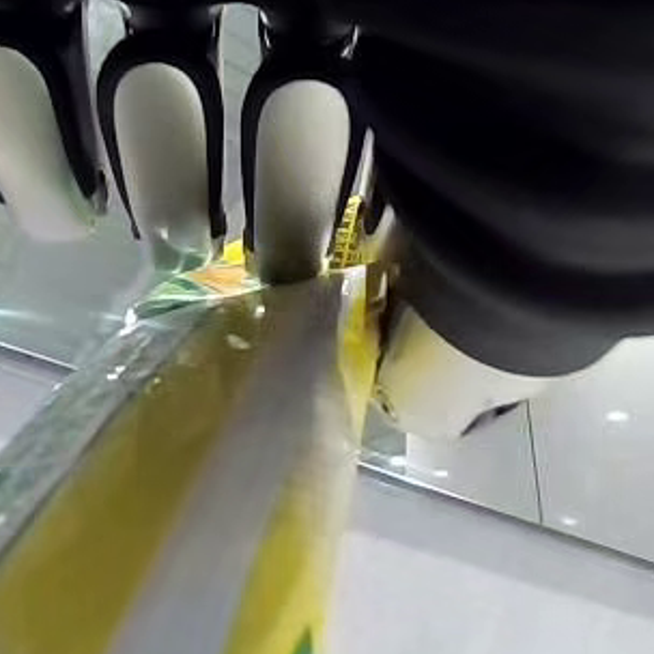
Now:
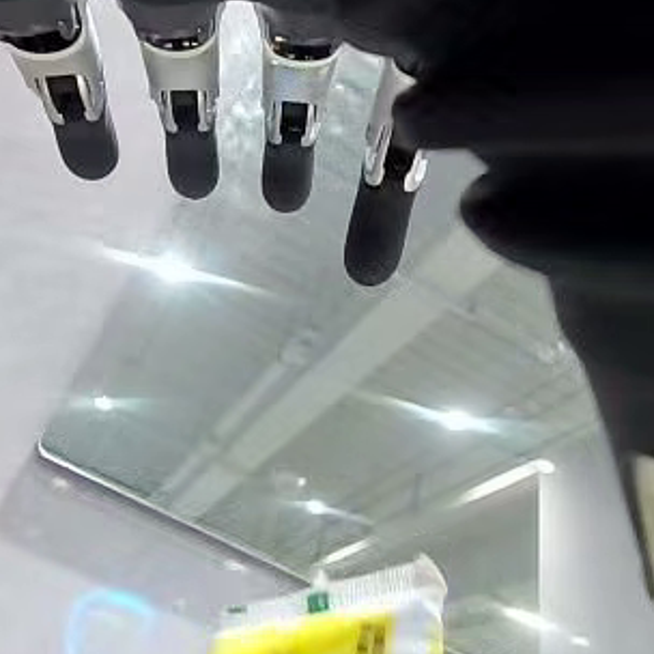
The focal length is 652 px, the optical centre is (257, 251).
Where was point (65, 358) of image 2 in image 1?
out of view
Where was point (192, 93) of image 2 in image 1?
moved
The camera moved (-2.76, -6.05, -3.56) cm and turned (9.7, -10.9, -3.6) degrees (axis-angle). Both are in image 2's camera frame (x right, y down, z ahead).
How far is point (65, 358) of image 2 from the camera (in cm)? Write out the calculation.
Match in image 1: out of view, so can't triangulate
Depth ≈ 44.9 cm
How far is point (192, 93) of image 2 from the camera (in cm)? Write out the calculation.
Match in image 1: it moved, so can't triangulate
Depth ≈ 14.4 cm
